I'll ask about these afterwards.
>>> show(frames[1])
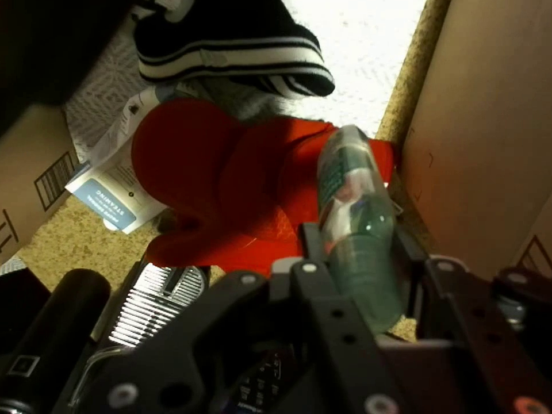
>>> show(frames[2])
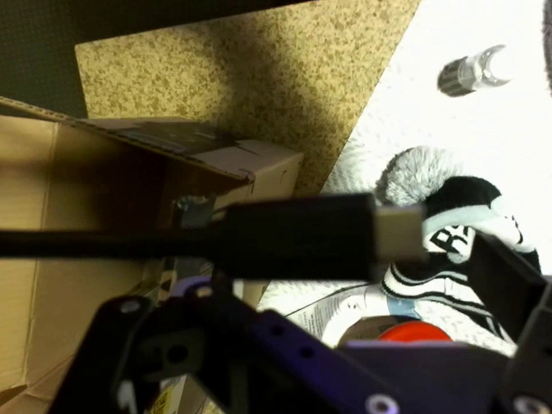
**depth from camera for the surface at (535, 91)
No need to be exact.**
16 inches

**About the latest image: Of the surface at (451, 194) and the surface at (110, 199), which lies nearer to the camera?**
the surface at (451, 194)

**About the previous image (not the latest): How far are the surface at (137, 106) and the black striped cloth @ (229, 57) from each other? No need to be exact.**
5 inches

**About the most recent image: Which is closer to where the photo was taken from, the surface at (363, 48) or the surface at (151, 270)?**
the surface at (363, 48)

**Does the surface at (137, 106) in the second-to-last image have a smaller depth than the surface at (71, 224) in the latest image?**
no

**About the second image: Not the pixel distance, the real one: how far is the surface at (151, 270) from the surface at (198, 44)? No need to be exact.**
11 inches

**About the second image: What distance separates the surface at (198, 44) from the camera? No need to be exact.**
19 inches

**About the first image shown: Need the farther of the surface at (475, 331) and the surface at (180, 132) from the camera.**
the surface at (180, 132)

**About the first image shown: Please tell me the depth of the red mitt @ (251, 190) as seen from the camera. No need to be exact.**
17 inches

